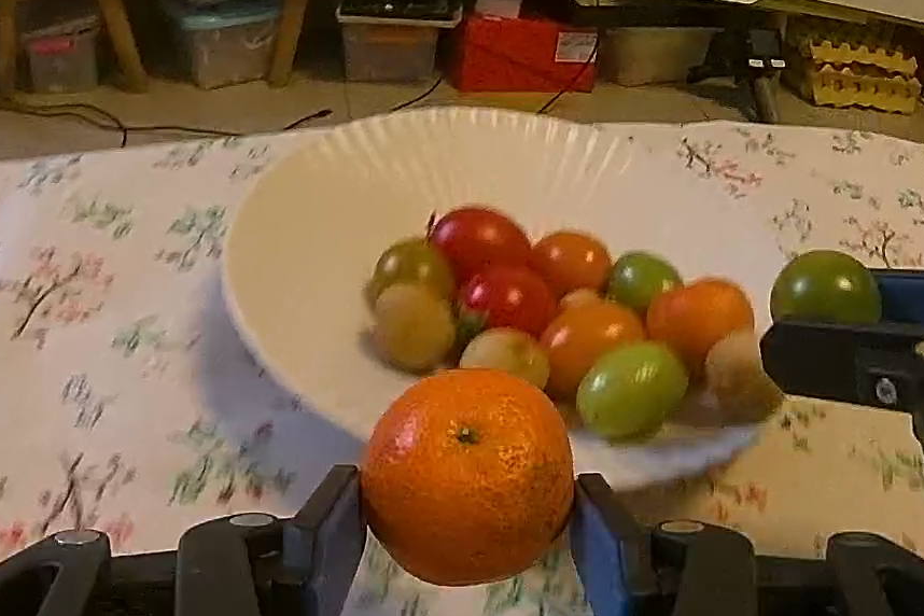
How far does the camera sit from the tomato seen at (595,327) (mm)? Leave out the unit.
260

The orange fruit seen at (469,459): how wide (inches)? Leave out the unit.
1.5

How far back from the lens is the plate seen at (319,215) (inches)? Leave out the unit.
12.0

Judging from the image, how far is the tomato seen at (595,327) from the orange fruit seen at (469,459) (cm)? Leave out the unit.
13.3

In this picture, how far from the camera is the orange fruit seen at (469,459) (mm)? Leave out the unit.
135

